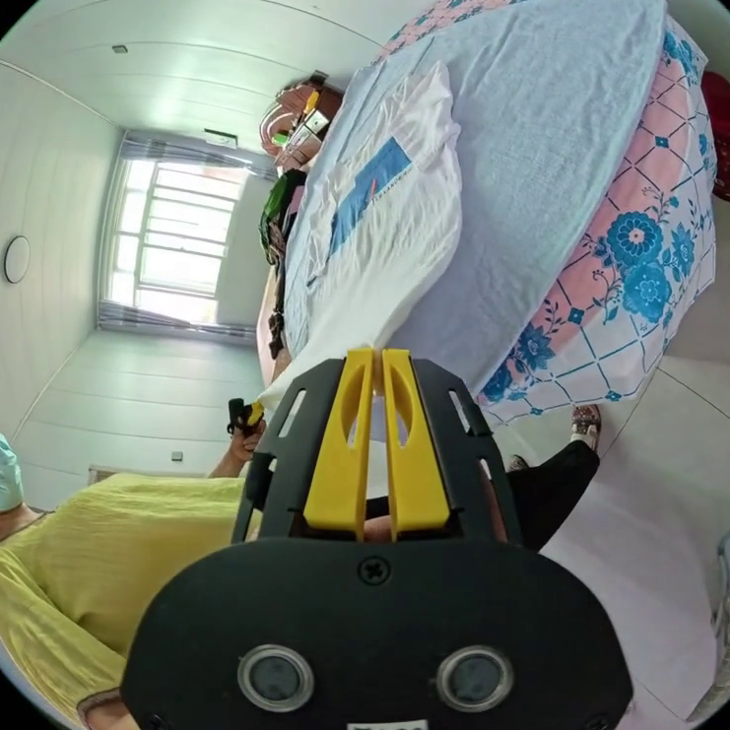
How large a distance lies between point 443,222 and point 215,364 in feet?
13.113

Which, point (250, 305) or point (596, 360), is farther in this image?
point (250, 305)

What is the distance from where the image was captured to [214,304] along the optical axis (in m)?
3.806

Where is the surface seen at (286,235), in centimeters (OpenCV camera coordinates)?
(-63.7, -102.1, 202.1)

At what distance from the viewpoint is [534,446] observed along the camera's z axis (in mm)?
1041

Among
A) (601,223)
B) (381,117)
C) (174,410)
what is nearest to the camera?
(601,223)

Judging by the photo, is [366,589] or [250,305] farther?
[250,305]

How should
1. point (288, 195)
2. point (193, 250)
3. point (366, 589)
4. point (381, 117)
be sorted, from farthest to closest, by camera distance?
point (193, 250) → point (288, 195) → point (381, 117) → point (366, 589)

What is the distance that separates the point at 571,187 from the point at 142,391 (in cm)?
383.3

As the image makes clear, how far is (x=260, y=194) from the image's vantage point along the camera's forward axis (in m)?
3.255

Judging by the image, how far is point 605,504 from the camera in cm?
72.7

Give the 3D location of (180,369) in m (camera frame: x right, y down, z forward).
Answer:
(-2.472, 0.065, 3.253)

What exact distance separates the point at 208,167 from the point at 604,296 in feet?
14.196

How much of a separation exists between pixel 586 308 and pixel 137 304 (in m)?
4.797

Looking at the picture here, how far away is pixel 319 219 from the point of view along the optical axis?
0.884 metres

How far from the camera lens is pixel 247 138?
240.2 centimetres

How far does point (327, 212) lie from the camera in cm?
82.5

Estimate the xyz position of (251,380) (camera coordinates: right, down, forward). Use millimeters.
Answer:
(-1587, 215, 3693)

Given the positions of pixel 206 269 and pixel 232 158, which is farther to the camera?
pixel 206 269

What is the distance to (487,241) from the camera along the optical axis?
307 millimetres

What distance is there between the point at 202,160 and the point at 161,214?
92.1 cm

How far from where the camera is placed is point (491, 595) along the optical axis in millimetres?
38

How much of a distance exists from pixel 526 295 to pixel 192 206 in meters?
4.293
